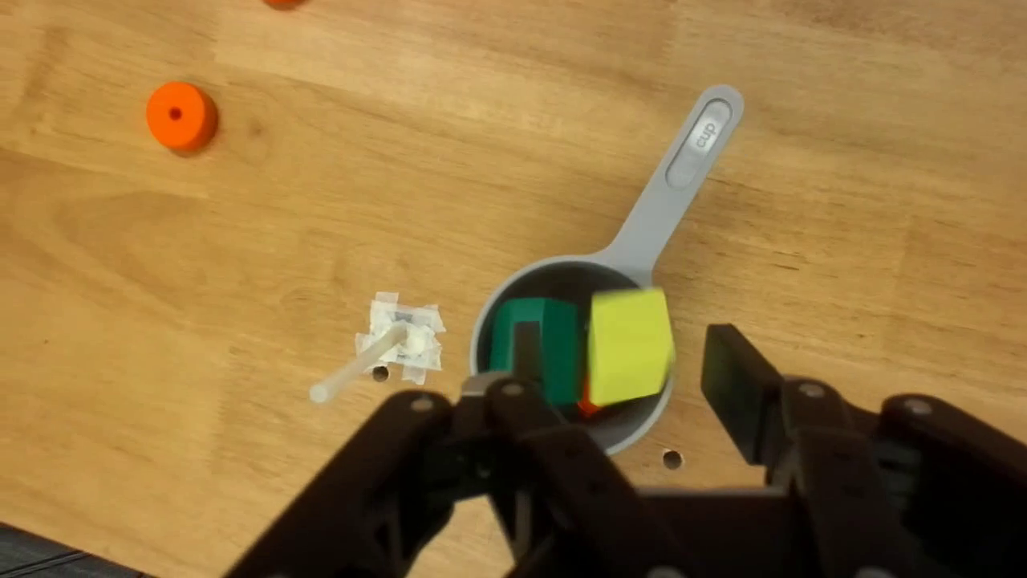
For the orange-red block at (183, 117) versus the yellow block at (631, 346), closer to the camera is the yellow block.
